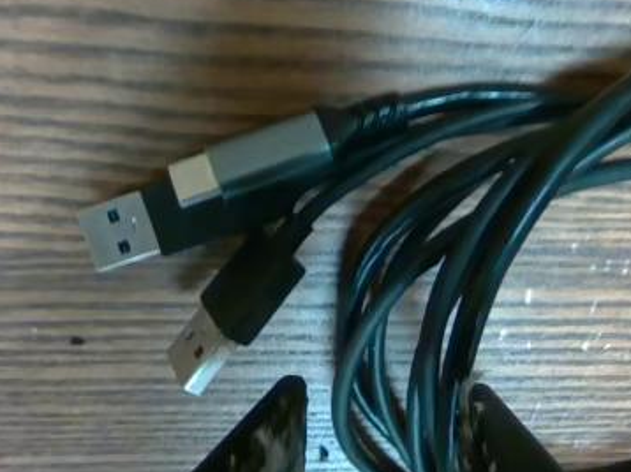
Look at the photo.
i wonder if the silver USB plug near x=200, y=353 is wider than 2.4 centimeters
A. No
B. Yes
A
